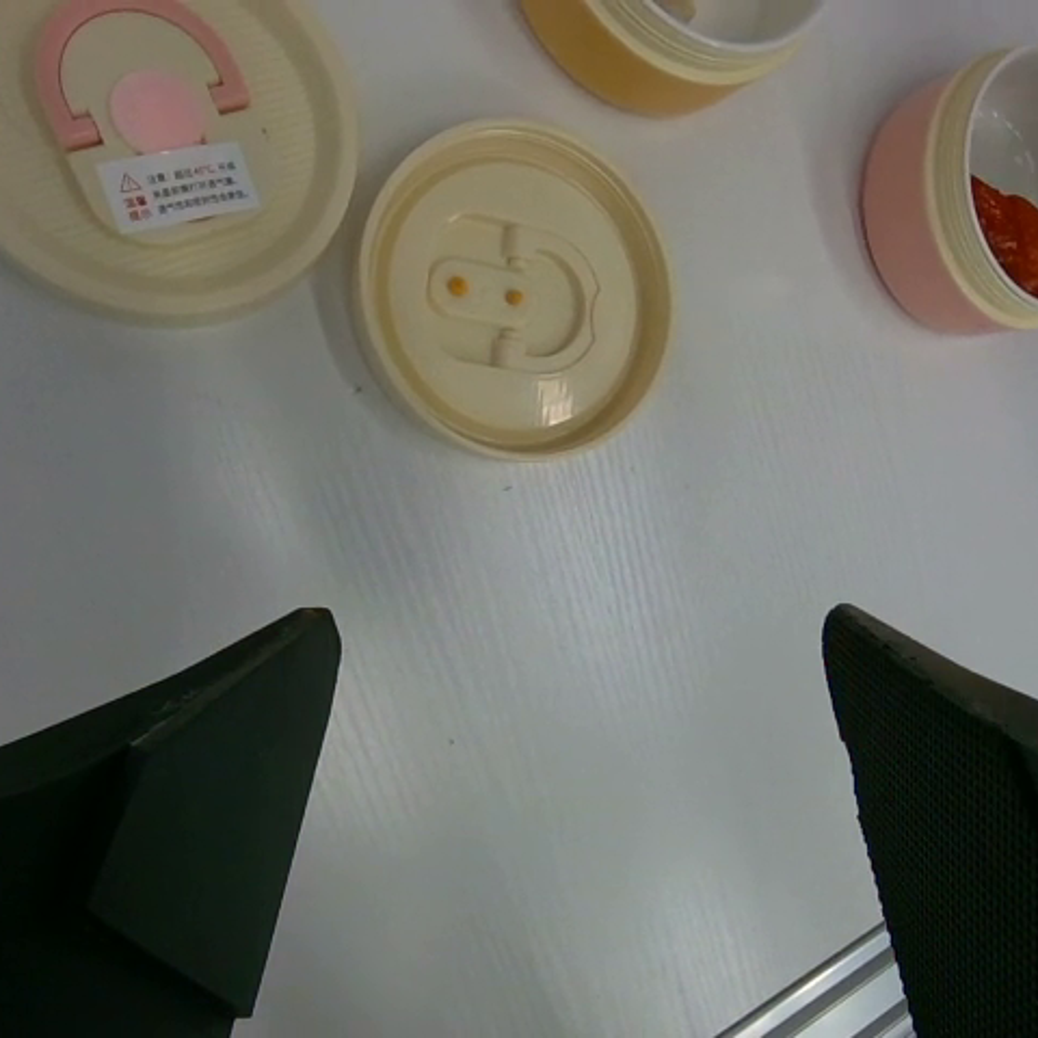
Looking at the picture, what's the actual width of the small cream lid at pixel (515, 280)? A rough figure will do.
around 115 millimetres

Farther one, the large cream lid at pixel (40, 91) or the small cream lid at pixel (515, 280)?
the small cream lid

